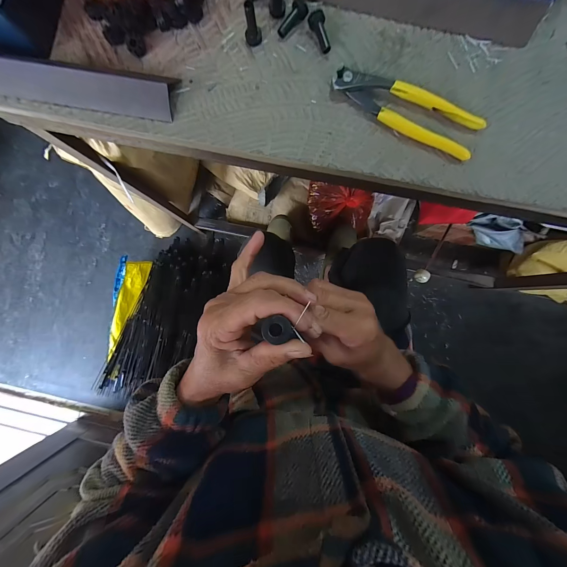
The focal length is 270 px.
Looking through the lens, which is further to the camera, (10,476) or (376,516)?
(10,476)

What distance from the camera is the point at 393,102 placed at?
0.294 meters

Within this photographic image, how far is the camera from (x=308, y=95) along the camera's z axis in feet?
0.974

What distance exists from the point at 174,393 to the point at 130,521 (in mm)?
104

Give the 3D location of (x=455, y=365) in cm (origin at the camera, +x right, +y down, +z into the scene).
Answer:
(68.6, 32.8, 106.2)

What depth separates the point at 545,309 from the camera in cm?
101.0

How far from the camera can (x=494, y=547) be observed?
0.173 metres

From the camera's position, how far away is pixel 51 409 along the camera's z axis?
116.6 centimetres

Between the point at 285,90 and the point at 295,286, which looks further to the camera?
the point at 285,90

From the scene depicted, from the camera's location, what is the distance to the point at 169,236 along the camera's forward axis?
1.149 m

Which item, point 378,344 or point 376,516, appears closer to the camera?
point 376,516

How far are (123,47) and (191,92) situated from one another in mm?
95

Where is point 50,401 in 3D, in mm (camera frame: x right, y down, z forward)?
(-1024, 521, 1174)

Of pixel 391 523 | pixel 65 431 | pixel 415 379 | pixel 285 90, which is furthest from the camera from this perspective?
pixel 65 431

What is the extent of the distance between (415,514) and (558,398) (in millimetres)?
1451

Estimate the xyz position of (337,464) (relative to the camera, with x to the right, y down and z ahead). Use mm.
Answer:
(42, 143, 210)

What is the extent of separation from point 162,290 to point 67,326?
481mm

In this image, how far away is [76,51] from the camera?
309 millimetres

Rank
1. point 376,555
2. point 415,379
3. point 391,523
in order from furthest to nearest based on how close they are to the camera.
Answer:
1. point 415,379
2. point 391,523
3. point 376,555

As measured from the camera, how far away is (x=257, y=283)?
7.68 inches

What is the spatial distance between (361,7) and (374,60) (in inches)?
2.54

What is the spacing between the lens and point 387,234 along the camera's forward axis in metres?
1.028

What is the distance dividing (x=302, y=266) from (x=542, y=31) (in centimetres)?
85.3
